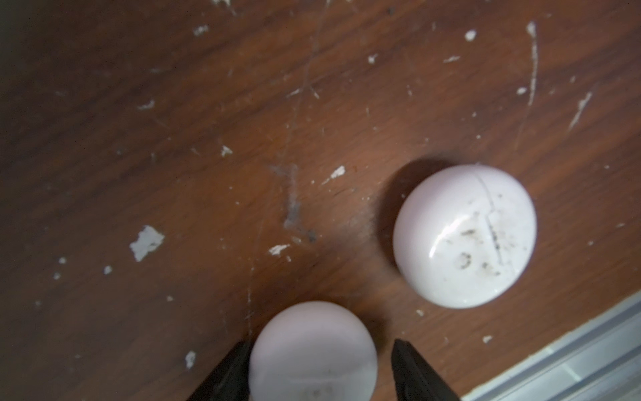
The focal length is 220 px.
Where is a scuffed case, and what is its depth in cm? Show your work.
Location: (464, 236)
Edges: (425, 180), (506, 290)
Size in the image = sqrt((506 - 425)^2 + (290 - 180)^2) = 137 px
True size: about 4.7 cm
Depth = focal length * true size / size in the image = 220 * 4.7 / 137 = 7.5 cm
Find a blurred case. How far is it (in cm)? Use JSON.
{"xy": [312, 351], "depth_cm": 7.7}
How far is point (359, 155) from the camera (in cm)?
8.3
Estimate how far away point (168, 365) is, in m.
0.091
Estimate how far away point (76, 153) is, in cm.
7.2
